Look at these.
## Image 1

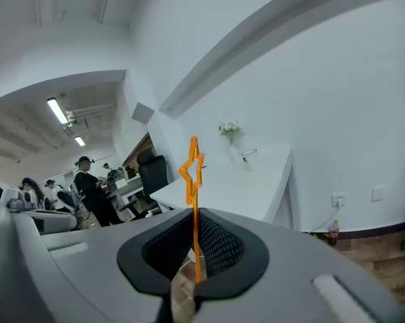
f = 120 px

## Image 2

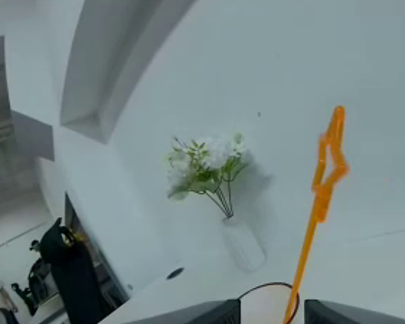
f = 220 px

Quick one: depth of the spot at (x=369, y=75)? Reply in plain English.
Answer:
It's about 9.1 inches away.
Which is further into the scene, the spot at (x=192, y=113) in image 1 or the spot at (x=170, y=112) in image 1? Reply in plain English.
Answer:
The spot at (x=170, y=112) in image 1 is the more distant one.
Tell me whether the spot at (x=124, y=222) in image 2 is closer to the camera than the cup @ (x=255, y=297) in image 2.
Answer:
No.
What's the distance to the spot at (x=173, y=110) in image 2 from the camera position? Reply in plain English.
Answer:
Maybe 21.7 inches.
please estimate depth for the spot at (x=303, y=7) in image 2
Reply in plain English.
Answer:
10.8 inches, roughly.
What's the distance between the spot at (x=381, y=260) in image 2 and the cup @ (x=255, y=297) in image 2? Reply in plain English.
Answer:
I'd say 7.9 inches.
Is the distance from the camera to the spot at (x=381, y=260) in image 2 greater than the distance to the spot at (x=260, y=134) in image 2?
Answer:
No.
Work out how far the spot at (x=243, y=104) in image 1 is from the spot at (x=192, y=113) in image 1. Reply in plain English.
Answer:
Roughly 19.1 inches.
